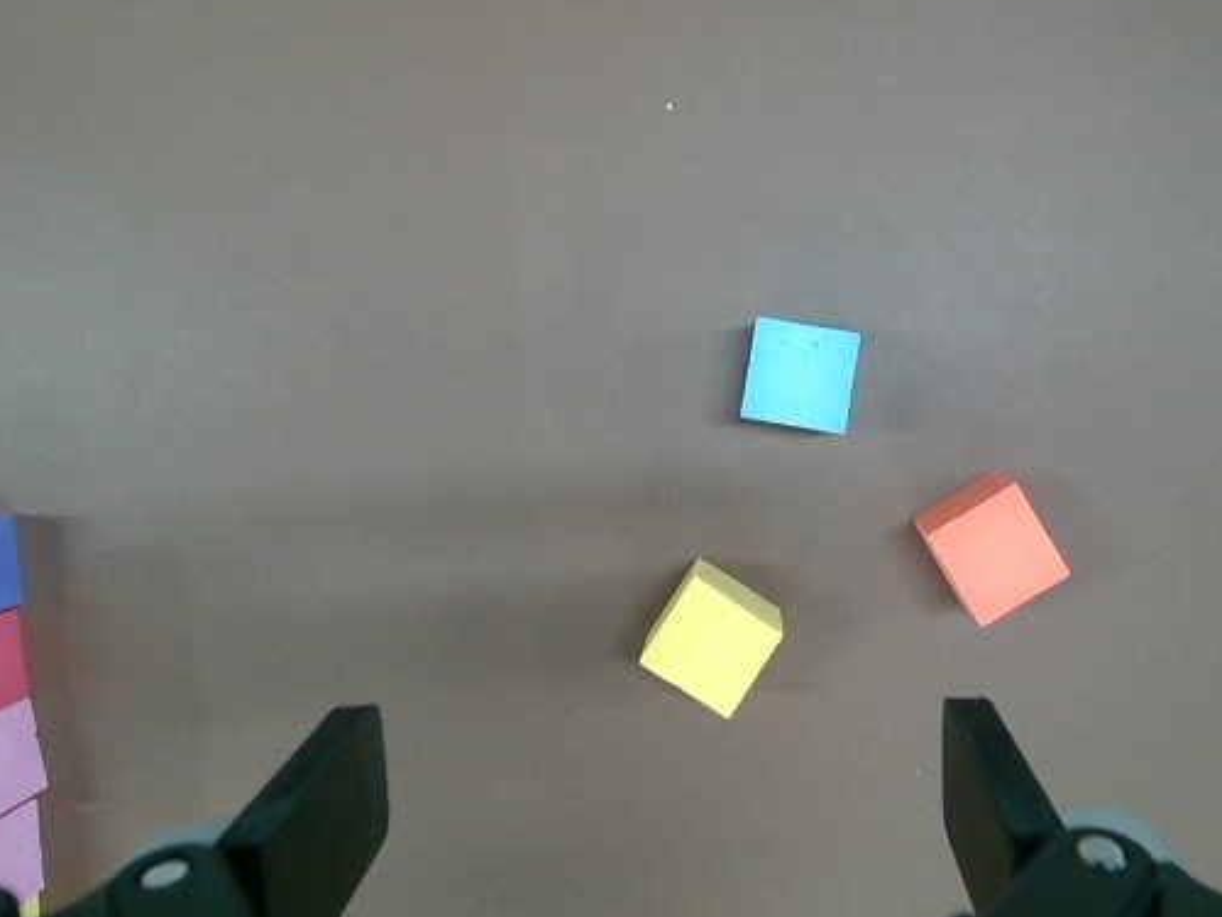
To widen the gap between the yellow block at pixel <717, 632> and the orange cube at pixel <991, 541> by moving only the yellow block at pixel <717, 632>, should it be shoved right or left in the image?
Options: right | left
left
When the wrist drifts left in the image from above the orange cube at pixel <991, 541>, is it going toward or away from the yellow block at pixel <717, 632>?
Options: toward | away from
toward
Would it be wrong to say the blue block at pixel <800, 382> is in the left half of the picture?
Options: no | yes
yes
